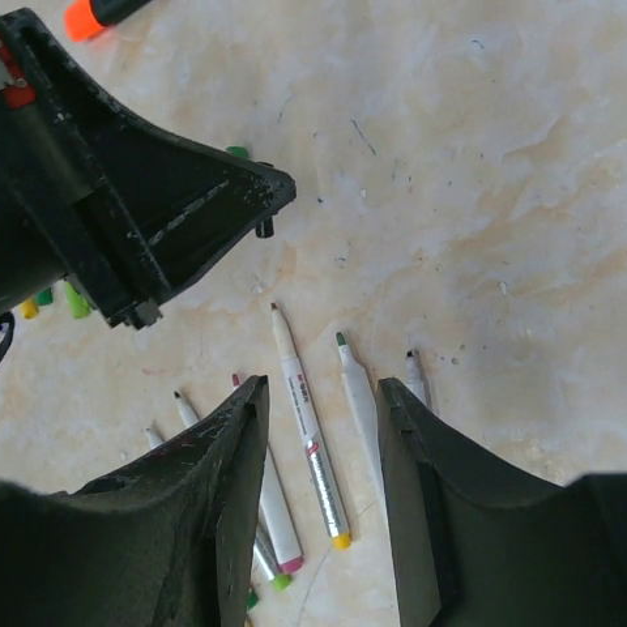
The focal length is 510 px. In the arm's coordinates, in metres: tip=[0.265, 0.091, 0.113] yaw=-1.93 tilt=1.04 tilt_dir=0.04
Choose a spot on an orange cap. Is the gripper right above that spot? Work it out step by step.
Orange cap: pixel (81, 22)
Spot straight below the gripper: (449, 370)
Error right in the picture ≈ -0.259 m
Error up in the picture ≈ 0.237 m
Picture right, in the arm's axes = (cos(yaw), sin(yaw)) = (cos(-1.93), sin(-1.93)) = (-0.352, -0.936)
Picture up, in the arm's axes = (-sin(yaw), cos(yaw)) = (0.936, -0.352)
Move = error right · picture right + error up · picture up = -0.259 · (-0.352, -0.936) + 0.237 · (0.936, -0.352) = (0.313, 0.159) m
New position = tip + move = (0.265, 0.091) + (0.313, 0.159) = (0.578, 0.250) m
Distance to move = √(0.313² + 0.159²) = 0.351 m
Lined up (within 0.02 m)? 0.351 ≥ 0.02, so no
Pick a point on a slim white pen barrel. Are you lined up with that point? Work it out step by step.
Slim white pen barrel: pixel (273, 503)
Spot straight below the gripper: (449, 370)
Error right in the picture ≈ -0.100 m
Error up in the picture ≈ -0.076 m
Picture right, in the arm's axes = (cos(yaw), sin(yaw)) = (cos(-1.93), sin(-1.93)) = (-0.352, -0.936)
Picture up, in the arm's axes = (-sin(yaw), cos(yaw)) = (0.936, -0.352)
Move = error right · picture right + error up · picture up = -0.100 · (-0.352, -0.936) + (-0.076) · (0.936, -0.352) = (-0.036, 0.120) m
New position = tip + move = (0.265, 0.091) + (-0.036, 0.120) = (0.229, 0.211) m
Distance to move = √((-0.036)² + 0.120²) = 0.125 m
Lined up (within 0.02 m)? 0.125 ≥ 0.02, so no
